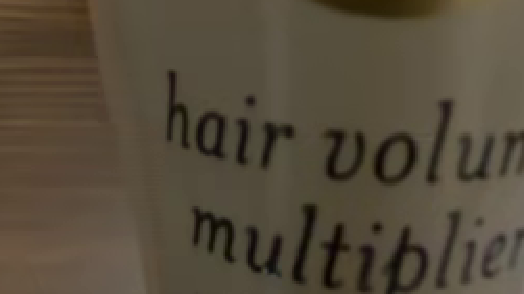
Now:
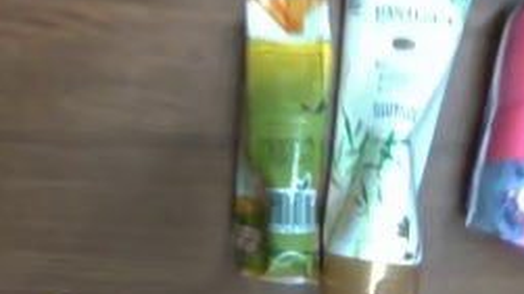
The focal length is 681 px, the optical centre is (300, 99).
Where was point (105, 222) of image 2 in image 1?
out of view
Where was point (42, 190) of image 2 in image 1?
out of view
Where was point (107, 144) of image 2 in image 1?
out of view
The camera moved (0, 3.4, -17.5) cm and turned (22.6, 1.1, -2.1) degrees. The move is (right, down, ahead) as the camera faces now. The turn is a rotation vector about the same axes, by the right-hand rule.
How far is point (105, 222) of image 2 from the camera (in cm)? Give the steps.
In image 1: out of view, so can't triangulate
Depth ≈ 35.4 cm
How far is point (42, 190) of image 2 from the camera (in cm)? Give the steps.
In image 1: out of view, so can't triangulate
Depth ≈ 35.4 cm
